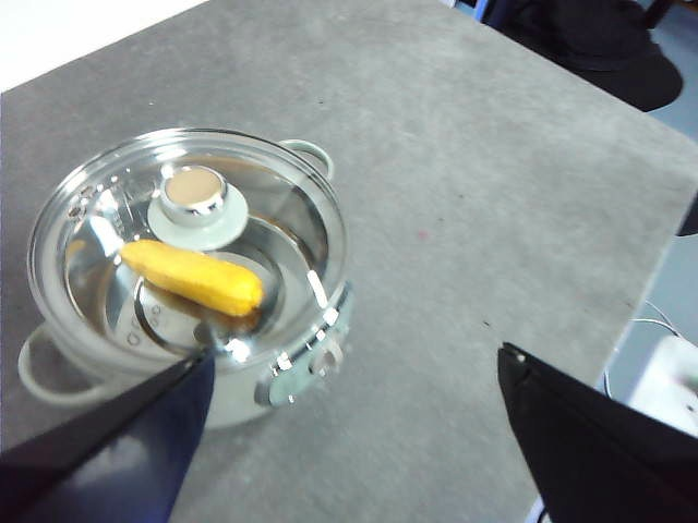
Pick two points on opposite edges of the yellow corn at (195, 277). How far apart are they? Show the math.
Real span ≈ 13.0 cm
Edges: (120, 252), (261, 299)
Apparent span = √((261 - 120)² + (299 - 252)²) = 149 px
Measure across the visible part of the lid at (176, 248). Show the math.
Real span ≈ 23.7 cm
Edges: (29, 256), (345, 241)
Apparent span = √((345 - 29)² + (256 - 241)²) = 316 px
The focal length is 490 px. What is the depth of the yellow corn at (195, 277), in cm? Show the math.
Depth = focal length × real span / apparent span = 490 × 13.0 / 149 = 42.8 cm
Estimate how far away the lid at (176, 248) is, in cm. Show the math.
Depth = focal length × real span / apparent span = 490 × 23.7 / 316 = 36.8 cm
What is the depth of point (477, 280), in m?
0.57
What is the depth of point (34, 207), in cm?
54.9
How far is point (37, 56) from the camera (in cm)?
65.1
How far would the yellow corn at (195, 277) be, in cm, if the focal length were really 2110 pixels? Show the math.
Depth = focal length × real span / apparent span = 2110 × 13.0 / 149 = 184.1 cm
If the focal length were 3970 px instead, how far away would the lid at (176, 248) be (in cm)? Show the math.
Depth = focal length × real span / apparent span = 3970 × 23.7 / 316 = 297.8 cm
